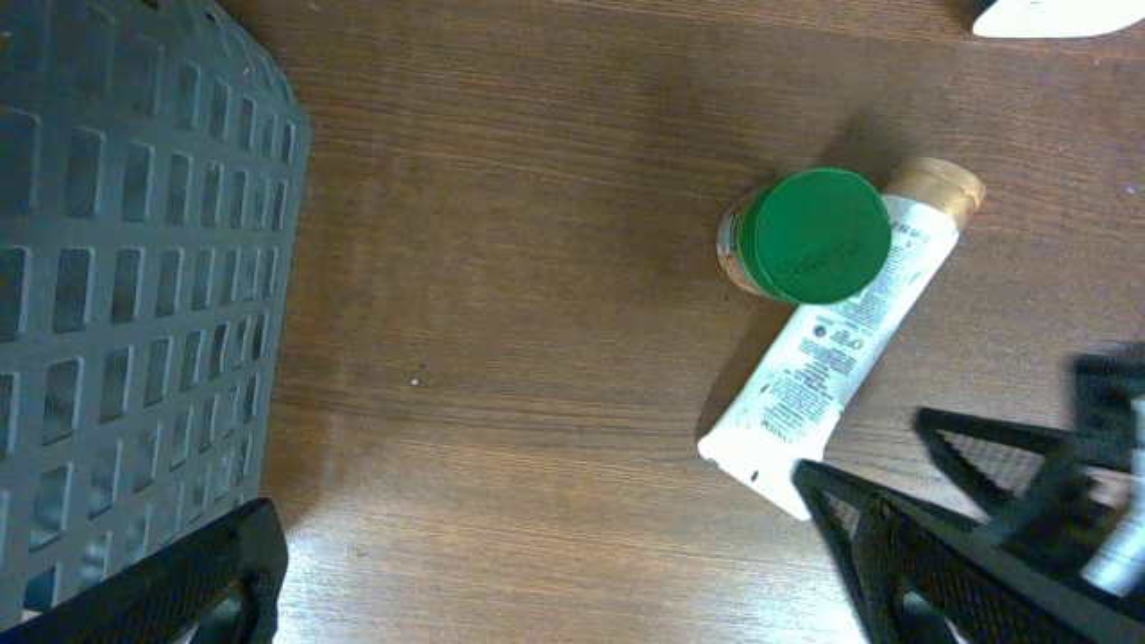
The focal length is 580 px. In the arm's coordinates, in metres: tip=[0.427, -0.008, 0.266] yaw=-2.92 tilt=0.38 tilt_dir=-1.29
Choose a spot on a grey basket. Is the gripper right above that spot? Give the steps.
Grey basket: pixel (156, 127)
Where the gripper would land: (584, 343)
Gap right in the image ≈ -0.155 m
Gap up in the image ≈ 0.095 m
Image right, in the arm's axes = (cos(yaw), sin(yaw)) = (cos(-2.92), sin(-2.92)) = (-0.976, -0.220)
Image up, in the arm's axes = (-sin(yaw), cos(yaw)) = (0.220, -0.976)
Move = gap right × image right + gap up × image up = -0.155 × (-0.976, -0.220) + 0.095 × (0.220, -0.976) = (0.172, -0.059) m
New position = tip + move = (0.427, -0.008) + (0.172, -0.059) = (0.599, -0.067) m
Distance to move = √(0.172² + (-0.059)²) = 0.182 m
Lined up (within 0.02 m)? 0.182 ≥ 0.02, so no
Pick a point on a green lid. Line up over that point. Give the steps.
Green lid: pixel (816, 224)
Where the gripper would land: (584, 343)
Gap right in the image ≈ 0.111 m
Gap up in the image ≈ 0.067 m
Image right, in the arm's axes = (cos(yaw), sin(yaw)) = (cos(-2.92), sin(-2.92)) = (-0.976, -0.220)
Image up, in the arm's axes = (-sin(yaw), cos(yaw)) = (0.220, -0.976)
Move = gap right × image right + gap up × image up = 0.111 × (-0.976, -0.220) + 0.067 × (0.220, -0.976) = (-0.094, -0.090) m
New position = tip + move = (0.427, -0.008) + (-0.094, -0.090) = (0.333, -0.098) m
Distance to move = √((-0.094)² + (-0.090)²) = 0.130 m
Already lined up (within 0.02 m)? 0.130 ≥ 0.02, so no
